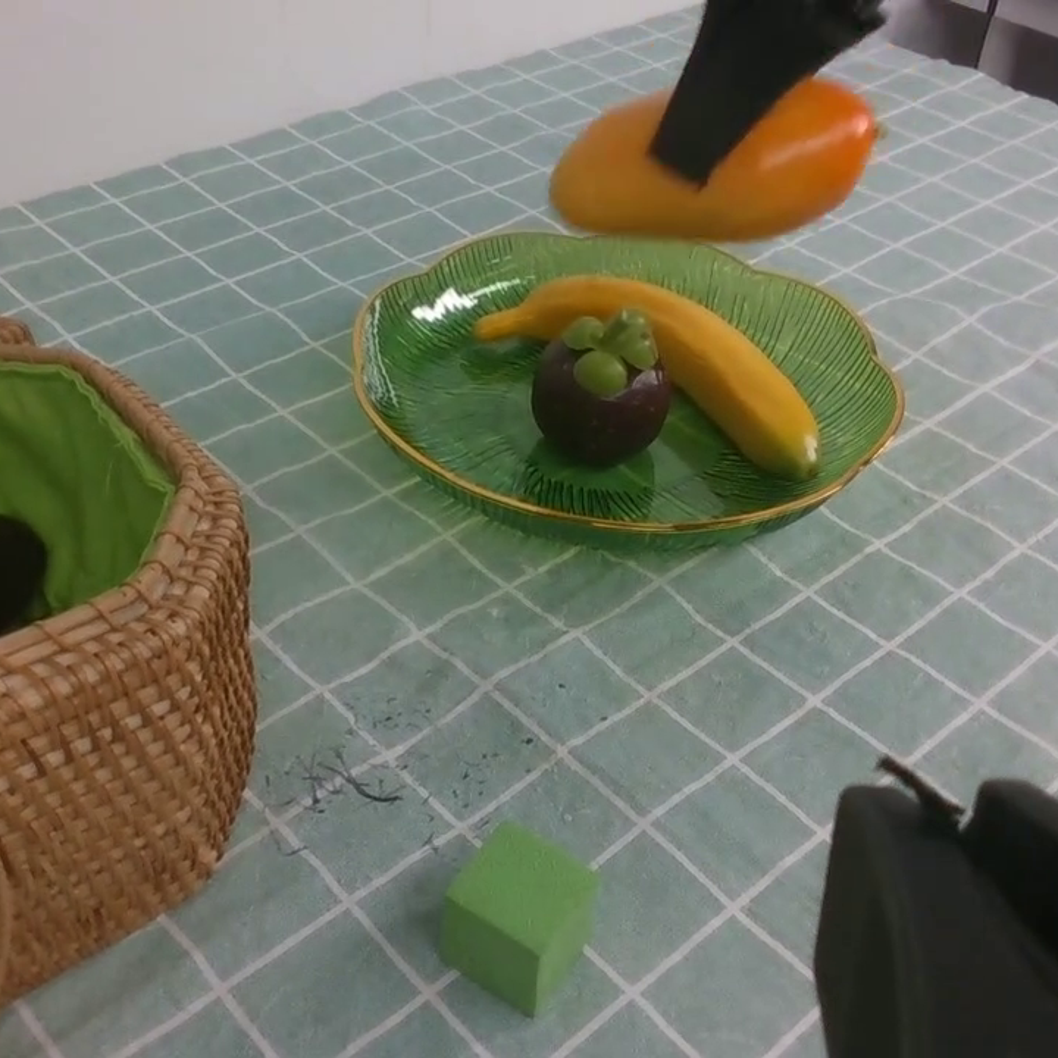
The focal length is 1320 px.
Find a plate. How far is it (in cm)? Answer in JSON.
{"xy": [441, 387], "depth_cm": 65.1}
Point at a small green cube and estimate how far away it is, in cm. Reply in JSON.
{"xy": [519, 898], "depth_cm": 39.2}
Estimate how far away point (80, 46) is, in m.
0.774
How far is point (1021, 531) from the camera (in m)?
0.587
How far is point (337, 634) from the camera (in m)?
0.520
